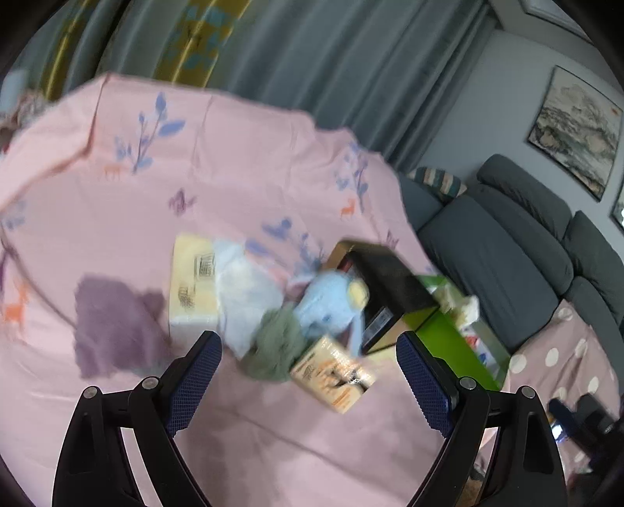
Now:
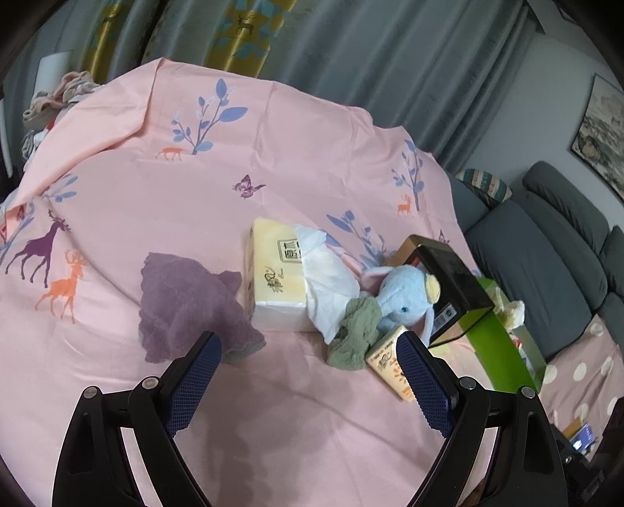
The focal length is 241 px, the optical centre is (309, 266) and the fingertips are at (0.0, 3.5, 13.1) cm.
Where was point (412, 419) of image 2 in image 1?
[347, 431]
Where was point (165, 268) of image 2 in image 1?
[94, 290]
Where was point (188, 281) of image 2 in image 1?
[113, 302]
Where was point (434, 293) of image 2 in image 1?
[357, 300]
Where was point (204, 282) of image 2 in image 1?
[126, 303]
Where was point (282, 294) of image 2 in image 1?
[193, 312]
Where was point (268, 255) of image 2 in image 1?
[184, 272]
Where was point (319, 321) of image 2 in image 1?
[228, 337]
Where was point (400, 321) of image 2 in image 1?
[325, 331]
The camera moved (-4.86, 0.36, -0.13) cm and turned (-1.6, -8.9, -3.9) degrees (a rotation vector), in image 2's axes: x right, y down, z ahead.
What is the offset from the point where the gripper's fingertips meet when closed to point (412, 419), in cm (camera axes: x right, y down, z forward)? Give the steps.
Match in image 1: (347, 431)
Lens distortion: too large to triangulate
Estimated depth ≈ 20.4 cm
Right of the camera ≈ 11.2 cm
Down from the camera ≈ 16.5 cm
From the fingertips = (right, down, depth) - fingertips = (11.2, 16.5, 20.4) - (0.0, 3.5, 13.1) = (11.2, 13.0, 7.3) cm
Is that point where the fingertips would close? no
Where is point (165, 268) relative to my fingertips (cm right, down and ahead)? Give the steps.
Match in image 1: (94, 290)
Lens distortion: too large to triangulate
Estimated depth ≈ 19.9 cm
Right of the camera ≈ -13.6 cm
Down from the camera ≈ 0.1 cm
From the fingertips = (right, down, depth) - fingertips = (-13.6, 0.1, 19.9) - (0.0, 3.5, 13.1) = (-13.6, -3.4, 6.8) cm
Is that point where the fingertips would close? no
